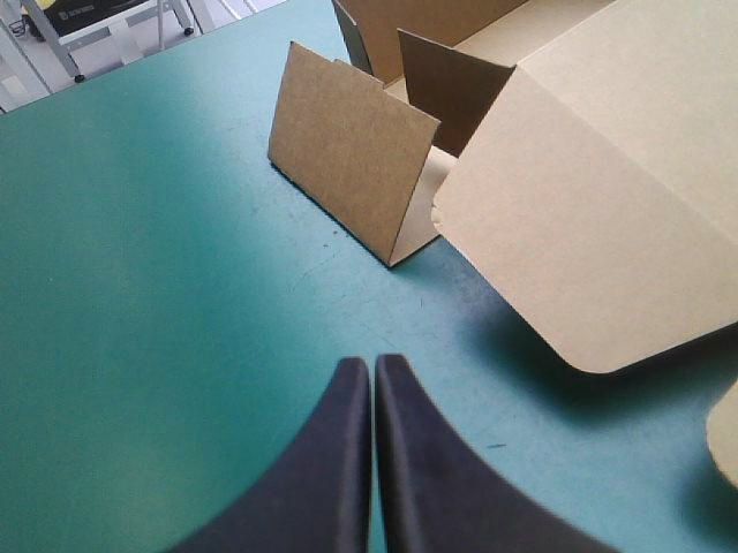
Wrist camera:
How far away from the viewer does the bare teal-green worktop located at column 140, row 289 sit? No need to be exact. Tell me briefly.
The camera is 421 mm from the bare teal-green worktop located at column 140, row 289.
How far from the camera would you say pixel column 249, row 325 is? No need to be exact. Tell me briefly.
373 mm or so.
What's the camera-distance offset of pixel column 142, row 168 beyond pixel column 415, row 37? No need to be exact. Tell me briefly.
Just about 132 mm.
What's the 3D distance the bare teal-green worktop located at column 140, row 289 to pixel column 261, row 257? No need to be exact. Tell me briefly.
Somewhere around 93 mm.
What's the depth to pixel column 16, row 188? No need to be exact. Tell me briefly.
Close to 560 mm.
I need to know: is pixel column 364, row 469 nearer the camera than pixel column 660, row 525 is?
yes
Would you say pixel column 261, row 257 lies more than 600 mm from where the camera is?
no
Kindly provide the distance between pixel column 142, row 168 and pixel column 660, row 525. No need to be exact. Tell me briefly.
Around 479 mm, point to point.
